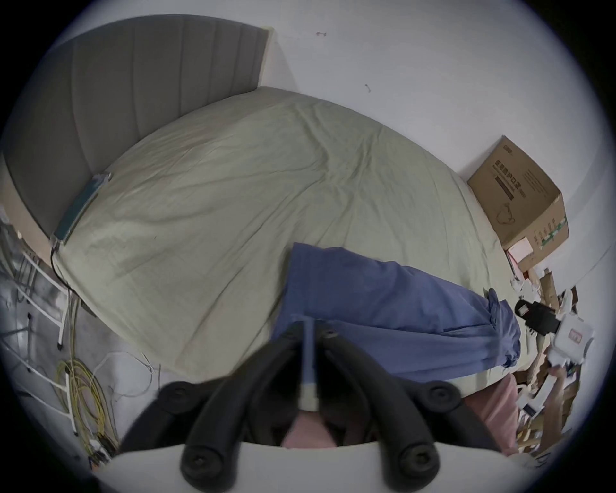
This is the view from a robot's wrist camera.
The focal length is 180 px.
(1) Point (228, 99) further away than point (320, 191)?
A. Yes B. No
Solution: A.
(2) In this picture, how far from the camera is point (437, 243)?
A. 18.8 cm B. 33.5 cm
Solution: B.
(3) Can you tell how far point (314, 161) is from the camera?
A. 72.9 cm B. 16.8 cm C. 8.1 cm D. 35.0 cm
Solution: D.
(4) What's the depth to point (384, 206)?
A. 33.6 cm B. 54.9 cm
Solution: A.
